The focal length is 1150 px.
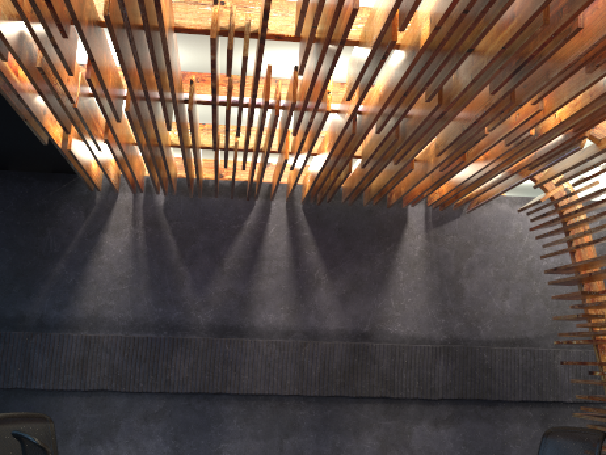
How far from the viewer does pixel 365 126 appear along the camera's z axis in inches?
270

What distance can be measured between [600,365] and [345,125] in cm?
287

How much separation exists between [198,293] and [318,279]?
3.37 ft

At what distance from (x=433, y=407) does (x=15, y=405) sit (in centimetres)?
346

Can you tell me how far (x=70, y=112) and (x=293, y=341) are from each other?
4016 millimetres

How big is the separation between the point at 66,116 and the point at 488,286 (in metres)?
4.66

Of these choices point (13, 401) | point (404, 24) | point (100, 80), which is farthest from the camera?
point (13, 401)

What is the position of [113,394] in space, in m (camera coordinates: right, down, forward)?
(-1.54, 1.34, 10.16)

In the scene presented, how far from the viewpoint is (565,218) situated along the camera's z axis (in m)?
8.40

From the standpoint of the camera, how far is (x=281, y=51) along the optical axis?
25.2ft

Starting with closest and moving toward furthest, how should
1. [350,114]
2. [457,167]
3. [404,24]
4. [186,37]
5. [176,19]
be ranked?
[404,24] → [176,19] → [350,114] → [186,37] → [457,167]

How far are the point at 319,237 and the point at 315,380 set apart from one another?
121 centimetres

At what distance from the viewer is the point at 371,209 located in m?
10.5

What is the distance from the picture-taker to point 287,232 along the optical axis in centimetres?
1039

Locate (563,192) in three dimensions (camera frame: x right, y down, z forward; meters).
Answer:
(2.02, -0.26, 8.91)

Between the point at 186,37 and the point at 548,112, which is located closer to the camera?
the point at 548,112

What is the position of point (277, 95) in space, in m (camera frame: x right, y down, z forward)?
(-0.15, -0.75, 6.58)

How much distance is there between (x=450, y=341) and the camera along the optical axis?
1039 centimetres

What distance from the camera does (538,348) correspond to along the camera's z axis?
411 inches

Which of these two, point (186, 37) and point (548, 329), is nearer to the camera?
point (186, 37)

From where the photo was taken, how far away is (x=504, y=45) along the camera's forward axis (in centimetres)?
481

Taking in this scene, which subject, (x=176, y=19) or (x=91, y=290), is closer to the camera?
(x=176, y=19)

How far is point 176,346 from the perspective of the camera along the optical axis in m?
10.2
